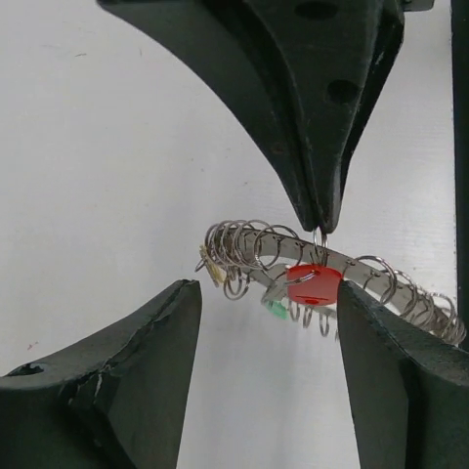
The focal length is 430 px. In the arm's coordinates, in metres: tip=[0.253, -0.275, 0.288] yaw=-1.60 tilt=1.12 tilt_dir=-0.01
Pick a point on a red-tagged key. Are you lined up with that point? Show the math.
Red-tagged key: at (316, 292)
Spot straight below the gripper: (279, 323)
Gap right in the picture ≈ 0.019 m
Gap up in the picture ≈ 0.003 m
Picture right, in the arm's axes = (cos(yaw), sin(yaw)) = (cos(-1.60), sin(-1.60)) = (-0.029, -1.000)
Picture up, in the arm's axes = (-sin(yaw), cos(yaw)) = (1.000, -0.029)
Move = gap right · picture right + gap up · picture up = 0.019 · (-0.029, -1.000) + 0.003 · (1.000, -0.029) = (0.002, -0.019) m
New position = tip + move = (0.253, -0.275) + (0.002, -0.019) = (0.255, -0.294) m
Distance to move = √(0.002² + (-0.019)²) = 0.019 m
Lined up (within 0.02 m)? 0.019 < 0.02, so yes
